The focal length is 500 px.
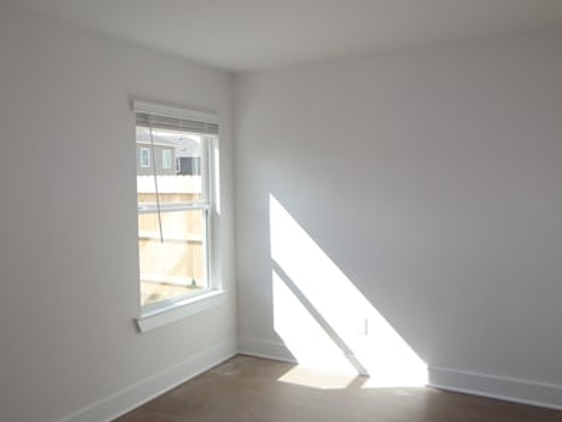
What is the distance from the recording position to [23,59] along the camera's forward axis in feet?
9.06

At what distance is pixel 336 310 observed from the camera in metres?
3.95

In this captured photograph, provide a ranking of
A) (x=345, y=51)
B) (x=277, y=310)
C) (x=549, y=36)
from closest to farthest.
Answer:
1. (x=549, y=36)
2. (x=345, y=51)
3. (x=277, y=310)

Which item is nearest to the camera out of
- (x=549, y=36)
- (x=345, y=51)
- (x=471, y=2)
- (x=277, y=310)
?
(x=471, y=2)

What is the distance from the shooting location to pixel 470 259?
3.36 m

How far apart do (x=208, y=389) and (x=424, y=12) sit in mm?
2907

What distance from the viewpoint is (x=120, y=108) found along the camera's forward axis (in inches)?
130

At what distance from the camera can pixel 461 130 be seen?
3319 millimetres

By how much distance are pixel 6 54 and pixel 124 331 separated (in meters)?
1.82

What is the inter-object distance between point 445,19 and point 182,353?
2966mm

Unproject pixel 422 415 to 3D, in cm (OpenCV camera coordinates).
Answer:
(90, 128, 318)

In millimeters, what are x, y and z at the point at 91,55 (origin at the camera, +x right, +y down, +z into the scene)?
(-1147, -956, 3113)

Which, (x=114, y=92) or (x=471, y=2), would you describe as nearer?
(x=471, y=2)

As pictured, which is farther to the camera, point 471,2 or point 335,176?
point 335,176

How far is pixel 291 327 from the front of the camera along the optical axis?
13.8 ft

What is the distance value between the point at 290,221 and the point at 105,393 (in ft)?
5.78

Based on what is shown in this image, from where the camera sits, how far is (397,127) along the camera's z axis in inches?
140

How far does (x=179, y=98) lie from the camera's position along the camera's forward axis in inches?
147

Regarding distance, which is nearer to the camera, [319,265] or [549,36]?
[549,36]

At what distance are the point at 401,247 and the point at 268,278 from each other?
1.22m

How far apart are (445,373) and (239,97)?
106 inches

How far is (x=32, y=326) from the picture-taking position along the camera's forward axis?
2.88m

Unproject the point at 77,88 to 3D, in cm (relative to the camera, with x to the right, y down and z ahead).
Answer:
(-120, -73, 304)
